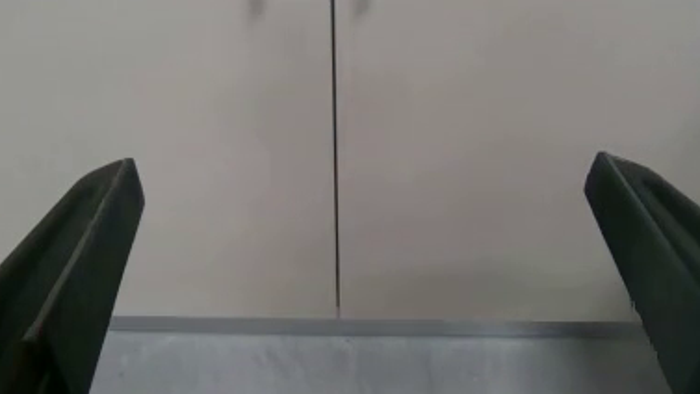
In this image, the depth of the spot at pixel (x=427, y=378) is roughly 32.5 in.
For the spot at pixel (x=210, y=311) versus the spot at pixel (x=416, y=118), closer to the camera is the spot at pixel (x=416, y=118).
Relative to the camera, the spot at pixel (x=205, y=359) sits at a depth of 33.2 in.
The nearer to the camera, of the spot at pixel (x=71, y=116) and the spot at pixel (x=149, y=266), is the spot at pixel (x=71, y=116).
